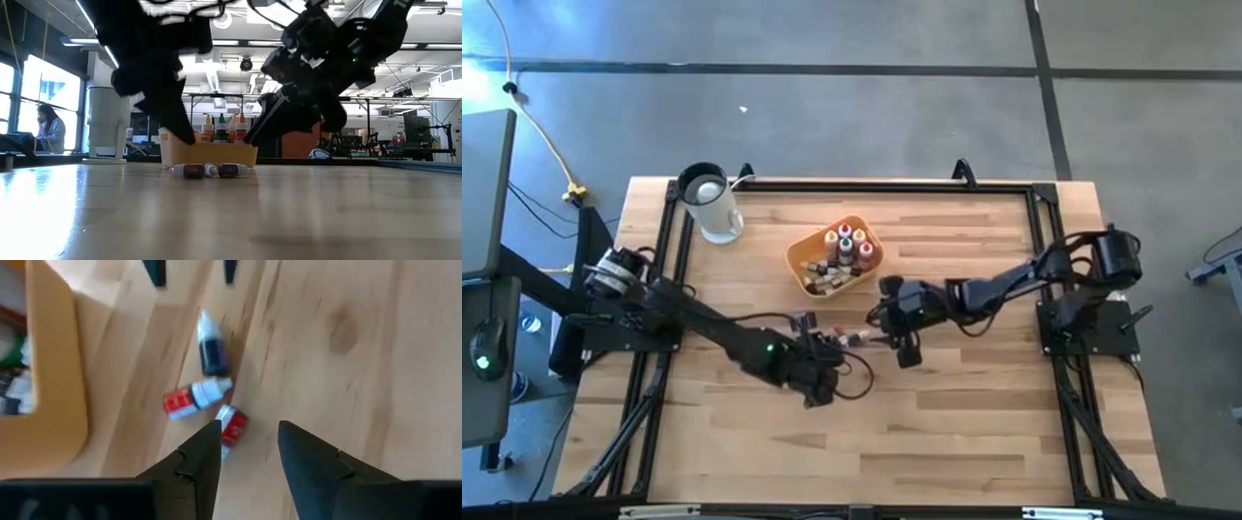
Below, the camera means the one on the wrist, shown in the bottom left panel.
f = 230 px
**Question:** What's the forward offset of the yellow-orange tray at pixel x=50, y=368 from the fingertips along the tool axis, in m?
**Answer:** 0.059

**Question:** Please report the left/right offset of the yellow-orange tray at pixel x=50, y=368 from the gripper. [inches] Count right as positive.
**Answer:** -5.4

